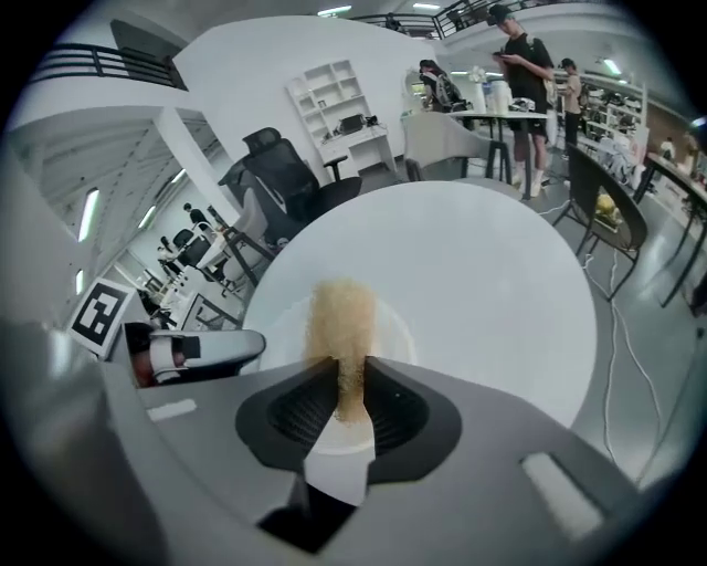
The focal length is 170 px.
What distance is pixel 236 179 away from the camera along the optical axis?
1244 millimetres

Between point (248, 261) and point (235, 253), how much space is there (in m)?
0.097

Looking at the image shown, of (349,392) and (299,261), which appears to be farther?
(299,261)

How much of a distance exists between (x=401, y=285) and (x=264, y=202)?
1739 millimetres

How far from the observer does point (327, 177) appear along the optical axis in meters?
2.231

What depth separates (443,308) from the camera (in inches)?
6.75

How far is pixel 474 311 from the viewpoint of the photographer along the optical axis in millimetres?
155

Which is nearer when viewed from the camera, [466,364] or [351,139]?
[466,364]

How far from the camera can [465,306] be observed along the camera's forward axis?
0.532 feet

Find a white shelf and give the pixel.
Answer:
(331, 105)

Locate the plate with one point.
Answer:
(399,331)

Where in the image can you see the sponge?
(340, 314)

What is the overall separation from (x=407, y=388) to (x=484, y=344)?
0.400 ft

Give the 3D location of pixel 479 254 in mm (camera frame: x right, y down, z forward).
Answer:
(164, -32, 187)

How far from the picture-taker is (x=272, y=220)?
1578 millimetres

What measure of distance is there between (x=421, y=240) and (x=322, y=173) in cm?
259.5

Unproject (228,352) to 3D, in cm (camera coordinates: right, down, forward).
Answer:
(-11.1, 6.4, 12.1)

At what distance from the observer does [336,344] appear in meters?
0.098

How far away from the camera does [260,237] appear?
0.942 meters

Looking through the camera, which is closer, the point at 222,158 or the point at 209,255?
the point at 209,255
